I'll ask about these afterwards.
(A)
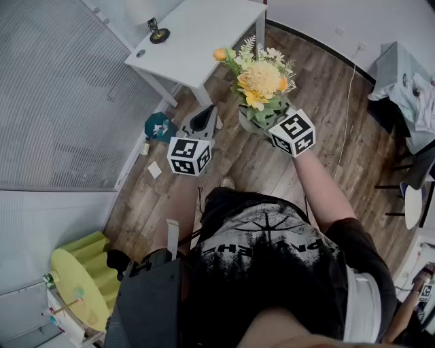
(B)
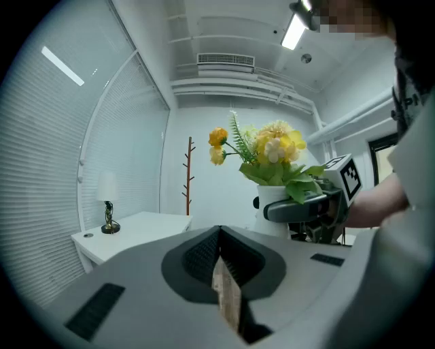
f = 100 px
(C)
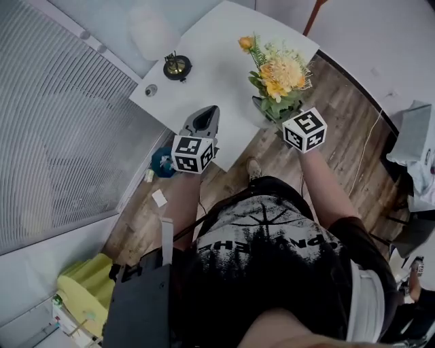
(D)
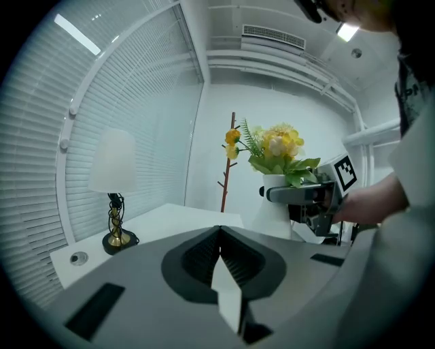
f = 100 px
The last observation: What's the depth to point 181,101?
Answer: 0.83 m
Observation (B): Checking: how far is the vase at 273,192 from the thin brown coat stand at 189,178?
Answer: 1.27 m
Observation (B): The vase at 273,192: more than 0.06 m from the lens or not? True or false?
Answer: true
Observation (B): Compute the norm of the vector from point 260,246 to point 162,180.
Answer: 1.68 m
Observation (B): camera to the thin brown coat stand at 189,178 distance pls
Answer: 1.32 m
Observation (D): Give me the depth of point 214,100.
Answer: 1.47 m
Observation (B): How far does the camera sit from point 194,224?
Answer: 1.59 m
